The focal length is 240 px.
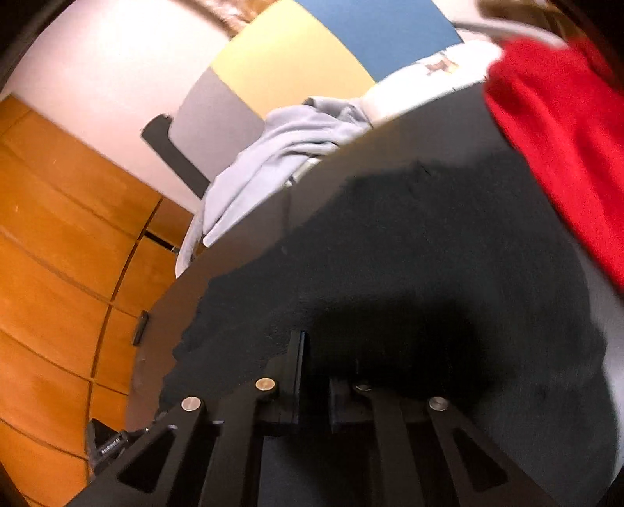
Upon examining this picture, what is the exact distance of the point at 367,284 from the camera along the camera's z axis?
14.0 centimetres

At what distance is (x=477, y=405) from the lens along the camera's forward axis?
7.0 centimetres

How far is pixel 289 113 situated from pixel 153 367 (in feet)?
2.602

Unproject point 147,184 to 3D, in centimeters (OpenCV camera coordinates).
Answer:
(-102.8, -54.9, 118.2)

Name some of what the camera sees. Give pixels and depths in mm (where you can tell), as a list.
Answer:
- black garment (410, 273): 124 mm
- red garment (558, 148)
- pale grey garment (281, 156): 588 mm

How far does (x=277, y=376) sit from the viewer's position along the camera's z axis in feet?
0.274

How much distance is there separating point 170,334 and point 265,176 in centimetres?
46.0

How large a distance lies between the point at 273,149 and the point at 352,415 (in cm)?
67.4

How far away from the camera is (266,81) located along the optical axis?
611 millimetres

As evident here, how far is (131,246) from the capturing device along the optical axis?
100.9 centimetres

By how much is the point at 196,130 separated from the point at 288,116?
1.442ft

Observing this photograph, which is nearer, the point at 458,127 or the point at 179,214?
the point at 458,127

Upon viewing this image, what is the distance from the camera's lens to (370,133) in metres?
0.266

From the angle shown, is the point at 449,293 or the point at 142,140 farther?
the point at 142,140

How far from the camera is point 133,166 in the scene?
41.66 inches

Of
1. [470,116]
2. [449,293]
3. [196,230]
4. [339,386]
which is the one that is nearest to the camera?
[339,386]

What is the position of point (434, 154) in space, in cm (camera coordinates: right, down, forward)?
(11.2, -10.7, 18.0)

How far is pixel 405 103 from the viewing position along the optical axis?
0.400 meters
